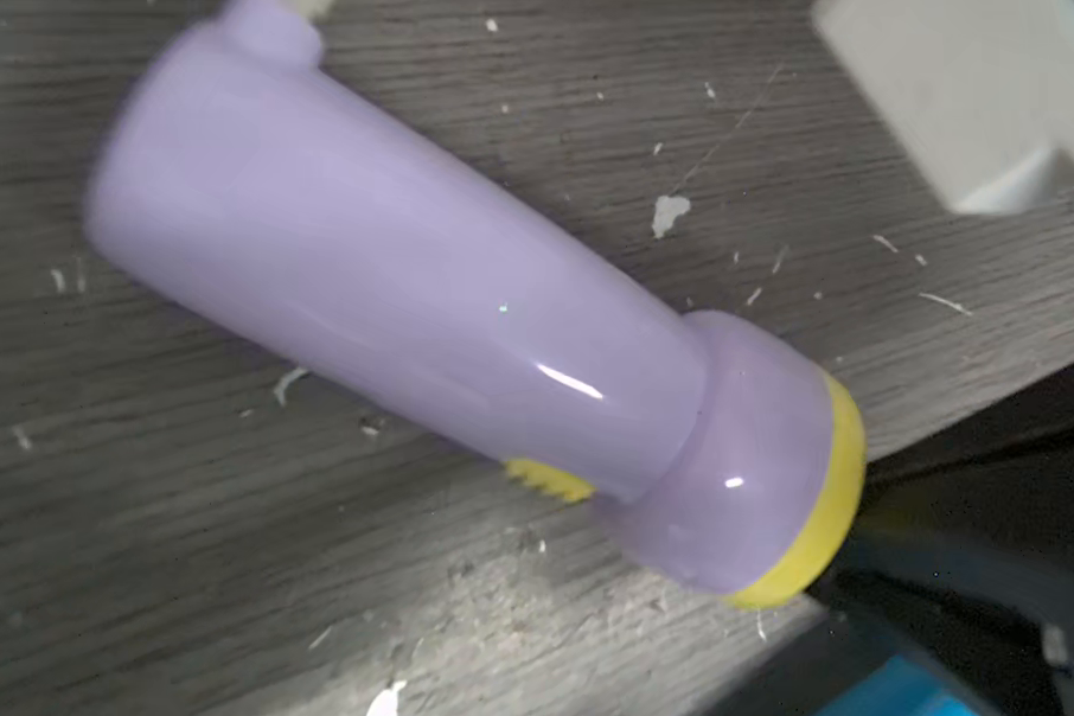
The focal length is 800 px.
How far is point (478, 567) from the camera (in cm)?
14.8
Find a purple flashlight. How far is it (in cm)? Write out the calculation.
Pixel: (427, 298)
Edge pixels: (169, 48), (785, 600)
Size in pixels = sqrt((785 - 169)**2 + (600 - 48)**2) = 827 px
Actual size ~ 11.2 cm
Distance from the camera = focal length * actual size / size in pixels = 800 * 11.2 / 827 = 10.8 cm
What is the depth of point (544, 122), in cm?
15.2
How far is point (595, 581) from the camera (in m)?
0.160
